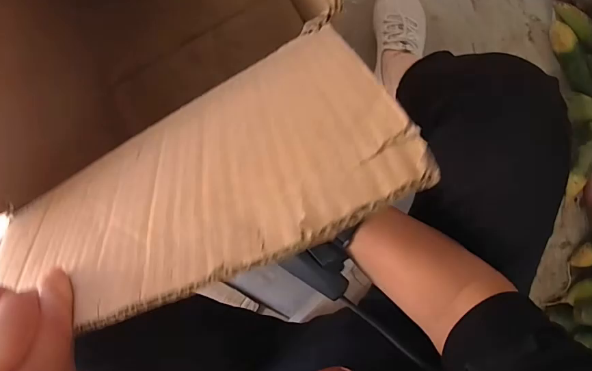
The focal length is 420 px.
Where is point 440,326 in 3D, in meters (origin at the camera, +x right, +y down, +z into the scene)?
(0.118, 0.114, 0.314)

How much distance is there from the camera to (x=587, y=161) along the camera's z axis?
0.64 m

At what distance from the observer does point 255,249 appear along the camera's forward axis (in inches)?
6.00

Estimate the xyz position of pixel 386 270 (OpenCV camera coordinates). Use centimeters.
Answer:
(7.6, 7.1, 34.1)

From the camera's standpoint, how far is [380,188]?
0.15 meters

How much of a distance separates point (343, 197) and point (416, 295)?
21.0 centimetres

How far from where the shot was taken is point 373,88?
183 mm

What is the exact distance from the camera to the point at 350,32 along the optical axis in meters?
0.71

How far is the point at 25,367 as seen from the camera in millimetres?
135

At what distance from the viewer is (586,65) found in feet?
2.12

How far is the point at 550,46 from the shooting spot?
67.5 centimetres

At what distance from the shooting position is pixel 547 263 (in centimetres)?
74.9

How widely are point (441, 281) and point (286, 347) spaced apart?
0.24 m

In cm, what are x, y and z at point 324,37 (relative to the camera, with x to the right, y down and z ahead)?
(1.9, -8.9, 24.4)
